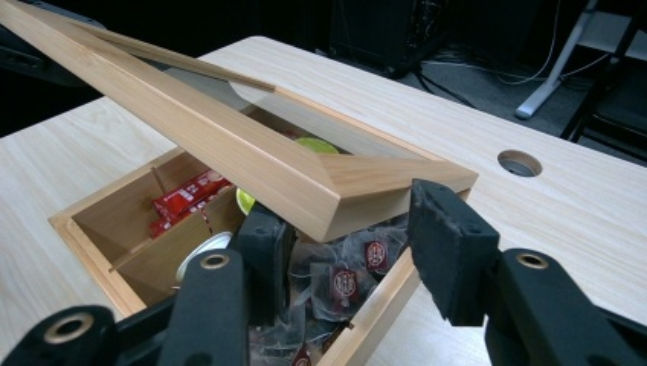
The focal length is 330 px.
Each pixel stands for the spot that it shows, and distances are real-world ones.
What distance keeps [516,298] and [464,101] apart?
1.794 metres

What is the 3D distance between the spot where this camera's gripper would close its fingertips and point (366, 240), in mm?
133

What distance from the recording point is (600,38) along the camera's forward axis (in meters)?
1.496

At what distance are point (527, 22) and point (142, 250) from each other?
1.791 meters

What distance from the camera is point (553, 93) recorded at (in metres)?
1.725

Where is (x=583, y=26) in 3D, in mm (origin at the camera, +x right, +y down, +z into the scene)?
(1182, -707, 1492)

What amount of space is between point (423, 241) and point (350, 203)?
0.023 m

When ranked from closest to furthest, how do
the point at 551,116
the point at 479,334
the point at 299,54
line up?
1. the point at 479,334
2. the point at 299,54
3. the point at 551,116

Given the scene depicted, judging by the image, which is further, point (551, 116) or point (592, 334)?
point (551, 116)

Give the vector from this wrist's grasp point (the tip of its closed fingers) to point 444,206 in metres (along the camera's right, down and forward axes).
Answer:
(0.020, -0.001, -0.033)

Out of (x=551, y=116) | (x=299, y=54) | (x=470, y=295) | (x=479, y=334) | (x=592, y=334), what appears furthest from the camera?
(x=551, y=116)

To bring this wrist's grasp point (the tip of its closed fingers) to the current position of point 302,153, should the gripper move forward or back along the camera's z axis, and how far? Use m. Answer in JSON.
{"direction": "back", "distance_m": 0.022}

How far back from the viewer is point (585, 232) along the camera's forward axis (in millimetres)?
323

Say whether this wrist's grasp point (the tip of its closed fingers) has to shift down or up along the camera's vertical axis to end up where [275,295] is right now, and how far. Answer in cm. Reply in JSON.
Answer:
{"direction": "down", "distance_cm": 1.8}

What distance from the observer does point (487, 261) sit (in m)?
0.070

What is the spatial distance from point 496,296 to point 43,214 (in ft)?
1.403

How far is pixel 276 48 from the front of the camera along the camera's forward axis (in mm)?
636

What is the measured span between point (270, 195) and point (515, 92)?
6.549 ft

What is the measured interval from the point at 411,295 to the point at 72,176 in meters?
0.394

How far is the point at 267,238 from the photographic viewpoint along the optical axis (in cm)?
7.1

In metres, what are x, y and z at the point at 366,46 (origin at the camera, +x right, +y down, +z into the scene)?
(0.236, -0.728, 1.770)

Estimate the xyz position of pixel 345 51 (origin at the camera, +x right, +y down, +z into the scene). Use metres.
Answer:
(0.126, -0.732, 1.844)

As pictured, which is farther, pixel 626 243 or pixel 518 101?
pixel 518 101

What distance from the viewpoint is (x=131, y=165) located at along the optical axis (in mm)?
395

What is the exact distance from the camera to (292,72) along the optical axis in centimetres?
56.1

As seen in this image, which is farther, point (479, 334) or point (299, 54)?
point (299, 54)

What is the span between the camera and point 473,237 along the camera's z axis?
0.068 m
